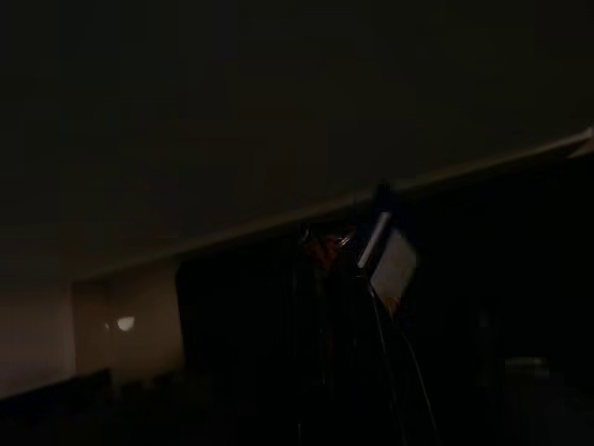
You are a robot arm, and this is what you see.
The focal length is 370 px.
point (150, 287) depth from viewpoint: 81 cm
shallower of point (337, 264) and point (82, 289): point (337, 264)
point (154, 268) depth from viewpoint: 82 cm
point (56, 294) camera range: 79 cm
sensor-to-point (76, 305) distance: 80 cm
